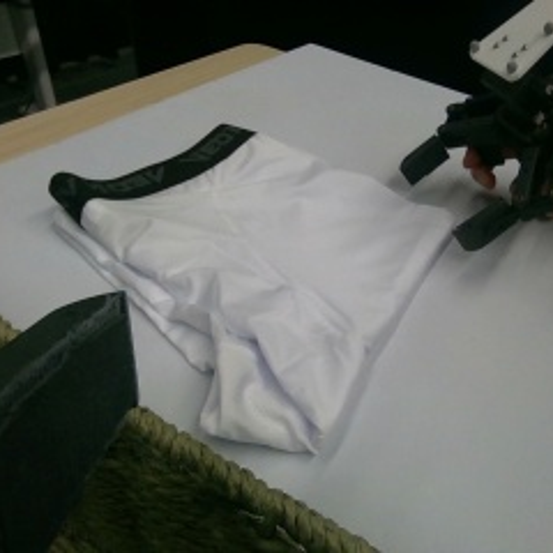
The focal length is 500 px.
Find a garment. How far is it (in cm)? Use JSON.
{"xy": [268, 252], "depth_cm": 33.5}
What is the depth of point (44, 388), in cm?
6.2
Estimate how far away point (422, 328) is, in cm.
31.5
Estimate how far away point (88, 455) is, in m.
0.07
